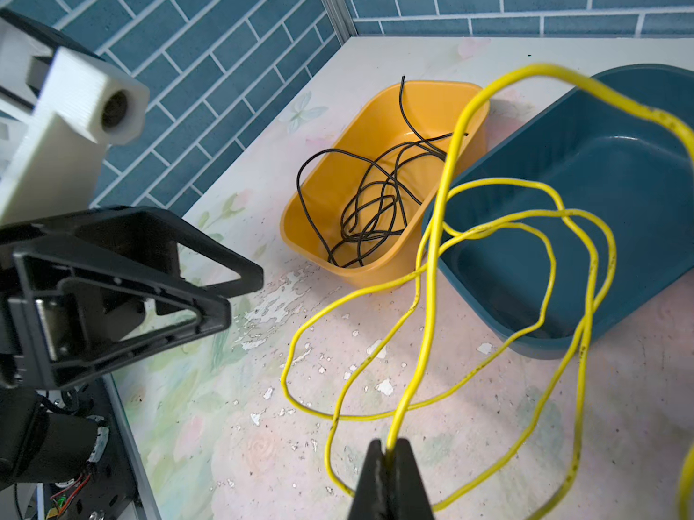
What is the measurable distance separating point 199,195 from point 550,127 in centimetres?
63.9

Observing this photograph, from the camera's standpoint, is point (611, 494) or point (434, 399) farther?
point (434, 399)

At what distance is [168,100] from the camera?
0.604 meters

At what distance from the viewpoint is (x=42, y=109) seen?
0.155 metres

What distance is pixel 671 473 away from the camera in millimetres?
165

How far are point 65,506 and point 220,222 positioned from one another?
1.221 feet

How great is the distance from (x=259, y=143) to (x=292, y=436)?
20.07 inches

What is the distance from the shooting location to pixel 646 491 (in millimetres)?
167

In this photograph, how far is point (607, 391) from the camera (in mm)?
201

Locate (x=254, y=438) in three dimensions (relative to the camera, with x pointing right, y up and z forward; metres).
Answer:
(-0.089, -0.166, 0.319)

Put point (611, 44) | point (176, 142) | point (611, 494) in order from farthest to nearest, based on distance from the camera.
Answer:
point (176, 142) → point (611, 44) → point (611, 494)

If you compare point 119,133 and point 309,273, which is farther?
point 309,273

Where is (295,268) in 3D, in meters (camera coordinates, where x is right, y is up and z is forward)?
(-0.063, -0.012, 0.418)

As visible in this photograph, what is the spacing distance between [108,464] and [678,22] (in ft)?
2.675

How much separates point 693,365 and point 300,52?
0.792 meters

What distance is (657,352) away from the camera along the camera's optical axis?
0.197 metres

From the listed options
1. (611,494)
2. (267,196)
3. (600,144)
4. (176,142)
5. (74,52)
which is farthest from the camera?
(176,142)

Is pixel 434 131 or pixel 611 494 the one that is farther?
pixel 434 131

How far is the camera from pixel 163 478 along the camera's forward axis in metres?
0.347

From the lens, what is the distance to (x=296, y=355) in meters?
0.346

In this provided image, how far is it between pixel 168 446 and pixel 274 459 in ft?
0.481

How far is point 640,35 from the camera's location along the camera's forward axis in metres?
0.373

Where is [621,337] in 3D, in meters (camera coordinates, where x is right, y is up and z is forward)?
(0.207, -0.054, 0.212)
